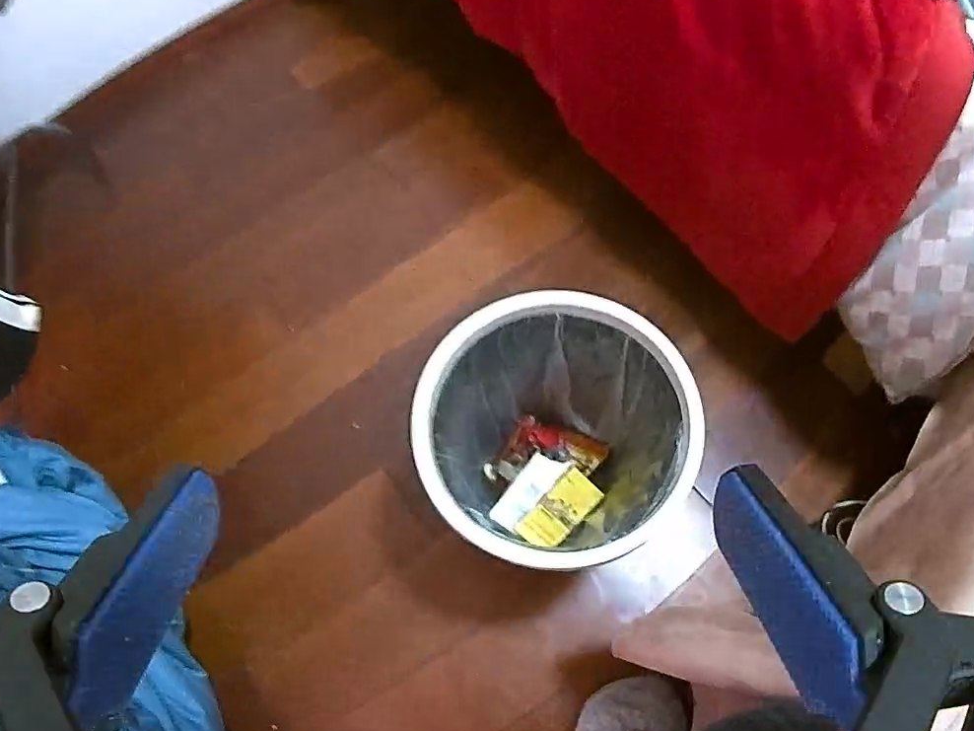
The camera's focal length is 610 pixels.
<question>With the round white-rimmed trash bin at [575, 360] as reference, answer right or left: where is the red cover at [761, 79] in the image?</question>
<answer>right</answer>
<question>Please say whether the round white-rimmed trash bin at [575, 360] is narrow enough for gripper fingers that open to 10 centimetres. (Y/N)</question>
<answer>N</answer>
